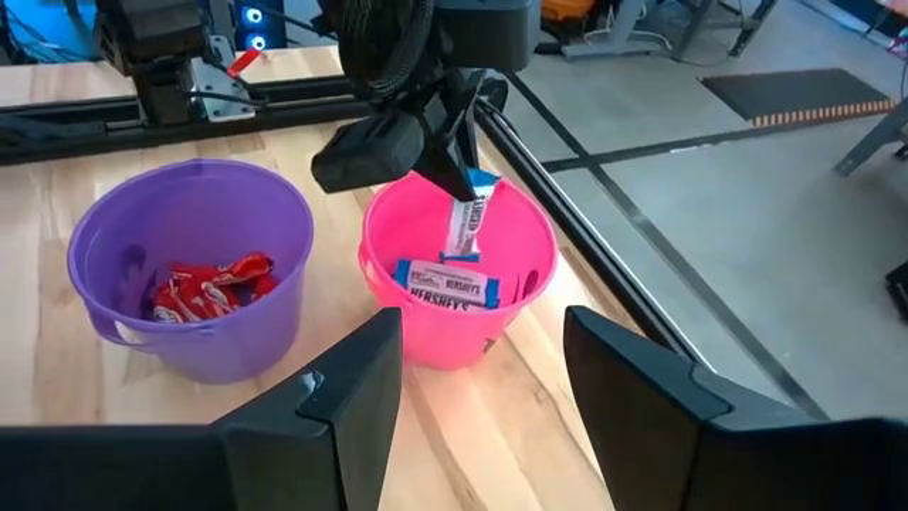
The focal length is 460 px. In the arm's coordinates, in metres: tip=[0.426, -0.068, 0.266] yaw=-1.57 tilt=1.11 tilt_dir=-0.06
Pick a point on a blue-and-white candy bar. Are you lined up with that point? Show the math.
Blue-and-white candy bar: at (467, 223)
Where the gripper would land if lowered vertically: below the image
Offset right in the image ≈ 0.024 m
Offset up in the image ≈ 0.211 m
Image right, in the arm's axes = (cos(yaw), sin(yaw)) = (cos(-1.57), sin(-1.57)) = (0.001, -1.000)
Image up, in the arm's axes = (-sin(yaw), cos(yaw)) = (1.000, 0.001)
Move = offset right × image right + offset up × image up = 0.024 × (0.001, -1.000) + 0.211 × (1.000, 0.001) = (0.211, -0.024) m
New position = tip + move = (0.426, -0.068) + (0.211, -0.024) = (0.637, -0.092) m
Distance to move = √(0.211² + (-0.024)²) = 0.212 m
Lined up (within 0.02 m)? 0.212 ≥ 0.02, so no
